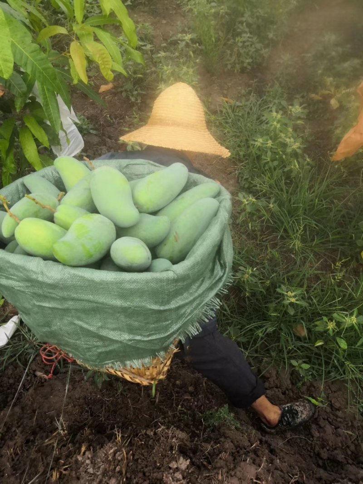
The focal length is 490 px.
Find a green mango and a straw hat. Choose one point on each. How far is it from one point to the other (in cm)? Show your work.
Green mango: pixel (187, 230), depth: about 122.0 cm
Straw hat: pixel (178, 124), depth: about 176.9 cm
Gap in the image plane: about 39.7 cm
Depth gap = 176.9 - 122.0 = 54.9 cm
Total distance = sqrt(gap in the image plane^2 + depth gap^2) = sqrt(39.7^2 + 54.9^2) = 67.8 cm
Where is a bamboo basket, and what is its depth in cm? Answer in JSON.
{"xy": [143, 371], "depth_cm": 137.0}
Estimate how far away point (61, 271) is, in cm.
110.6
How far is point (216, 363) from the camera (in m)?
1.598
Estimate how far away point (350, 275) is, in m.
2.036
